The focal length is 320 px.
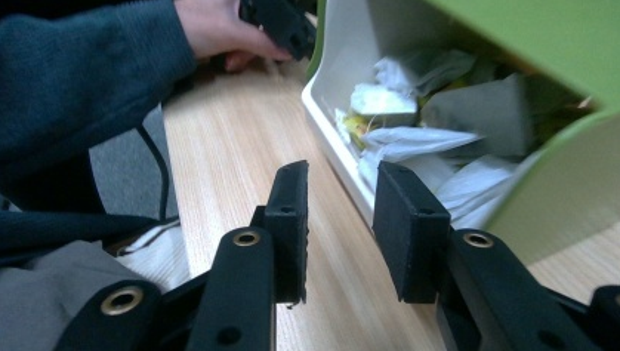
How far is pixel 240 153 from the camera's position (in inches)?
10.08

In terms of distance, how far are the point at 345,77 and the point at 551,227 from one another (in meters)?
0.133

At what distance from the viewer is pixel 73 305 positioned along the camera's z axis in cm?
20.6

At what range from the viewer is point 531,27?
10.6 cm

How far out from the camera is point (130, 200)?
1.007 m

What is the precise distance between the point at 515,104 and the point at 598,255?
0.370 ft

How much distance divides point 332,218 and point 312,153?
62 millimetres

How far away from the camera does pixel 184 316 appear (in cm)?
6.6

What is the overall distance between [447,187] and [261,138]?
159 millimetres

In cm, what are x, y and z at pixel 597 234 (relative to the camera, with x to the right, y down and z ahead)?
(17.5, 3.6, 19.4)

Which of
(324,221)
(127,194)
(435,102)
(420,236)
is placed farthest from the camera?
(127,194)

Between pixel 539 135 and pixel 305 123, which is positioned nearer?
pixel 539 135

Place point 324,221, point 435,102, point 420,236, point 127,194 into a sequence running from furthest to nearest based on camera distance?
point 127,194, point 324,221, point 435,102, point 420,236

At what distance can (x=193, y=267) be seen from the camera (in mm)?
195

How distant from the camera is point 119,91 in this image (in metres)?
0.264

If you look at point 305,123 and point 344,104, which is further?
point 305,123

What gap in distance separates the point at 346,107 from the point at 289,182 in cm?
12.6

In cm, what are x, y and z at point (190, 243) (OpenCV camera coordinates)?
(-7.7, 4.3, 20.5)

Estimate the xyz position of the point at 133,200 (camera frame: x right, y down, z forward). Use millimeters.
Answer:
(-554, 79, 1007)

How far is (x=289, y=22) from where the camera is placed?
0.844 ft

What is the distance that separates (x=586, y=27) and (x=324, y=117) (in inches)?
4.74

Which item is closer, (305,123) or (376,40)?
(376,40)

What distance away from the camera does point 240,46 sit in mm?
282
